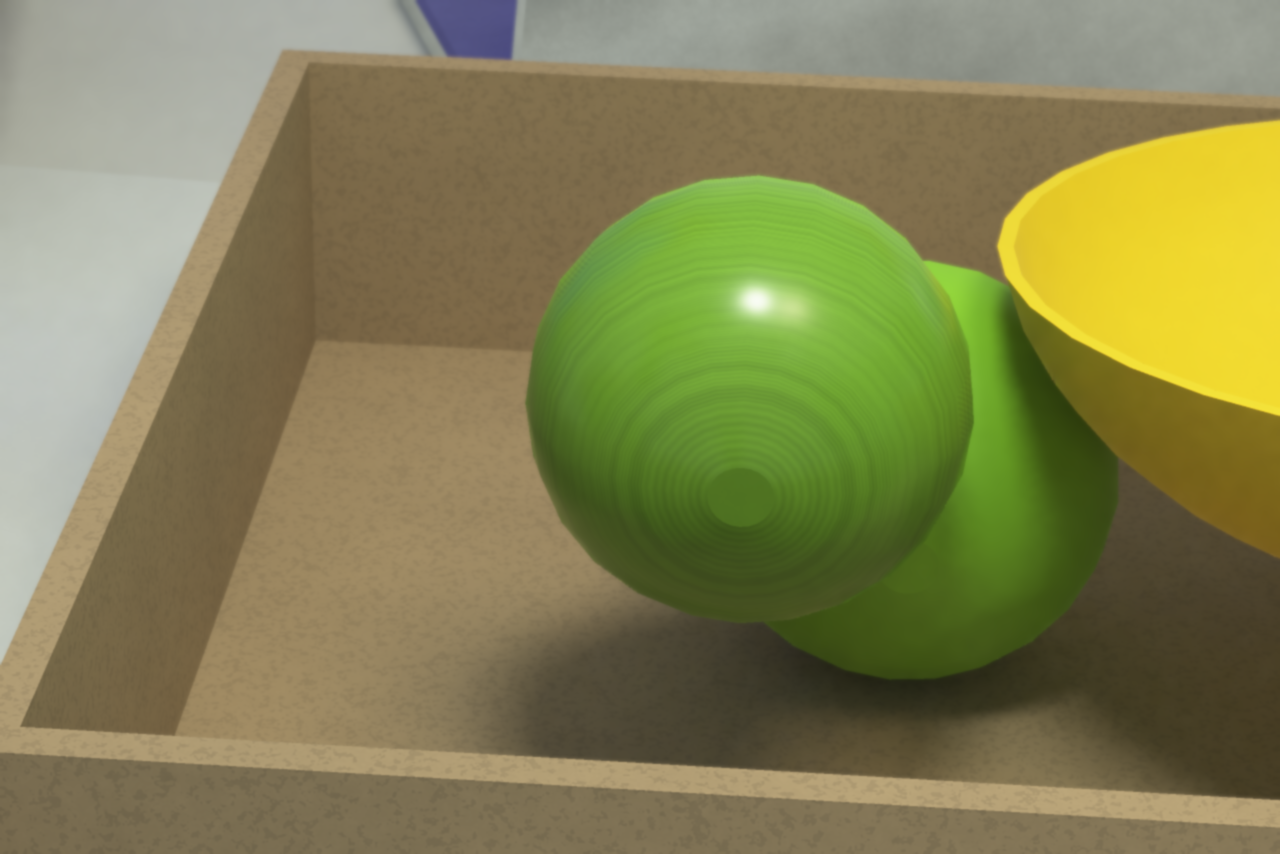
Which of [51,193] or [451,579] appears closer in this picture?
[451,579]

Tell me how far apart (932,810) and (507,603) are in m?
0.205

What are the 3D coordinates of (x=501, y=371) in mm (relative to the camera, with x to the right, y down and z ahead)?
(-33, -13, 793)

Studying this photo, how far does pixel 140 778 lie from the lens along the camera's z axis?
1.686 ft

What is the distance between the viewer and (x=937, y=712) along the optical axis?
0.664 meters

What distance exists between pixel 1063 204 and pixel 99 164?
337 mm

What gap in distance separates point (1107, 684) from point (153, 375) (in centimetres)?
20.2

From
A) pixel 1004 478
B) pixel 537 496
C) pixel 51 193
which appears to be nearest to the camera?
pixel 1004 478

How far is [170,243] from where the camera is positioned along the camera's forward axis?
33.88 inches

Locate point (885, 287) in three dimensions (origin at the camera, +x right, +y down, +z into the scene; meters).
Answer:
(0.042, -0.024, 0.567)

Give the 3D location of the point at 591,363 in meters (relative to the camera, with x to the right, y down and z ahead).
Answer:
(-0.008, -0.011, 0.566)

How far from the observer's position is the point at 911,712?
66.3 cm

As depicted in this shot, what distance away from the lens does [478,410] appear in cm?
77.5

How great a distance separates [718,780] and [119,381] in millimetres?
317

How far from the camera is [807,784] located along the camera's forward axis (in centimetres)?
51.1

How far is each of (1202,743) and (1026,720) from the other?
3.5cm

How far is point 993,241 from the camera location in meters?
0.781

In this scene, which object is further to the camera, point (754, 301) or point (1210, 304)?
point (1210, 304)

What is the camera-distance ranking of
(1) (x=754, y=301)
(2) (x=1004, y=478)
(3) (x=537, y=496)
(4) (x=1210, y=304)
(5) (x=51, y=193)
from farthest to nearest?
(5) (x=51, y=193)
(3) (x=537, y=496)
(4) (x=1210, y=304)
(2) (x=1004, y=478)
(1) (x=754, y=301)

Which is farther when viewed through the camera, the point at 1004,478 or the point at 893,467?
the point at 1004,478

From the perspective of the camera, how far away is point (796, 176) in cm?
77.7

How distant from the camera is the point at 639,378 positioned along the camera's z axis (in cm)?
56.0

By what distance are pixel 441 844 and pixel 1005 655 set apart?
0.654 feet
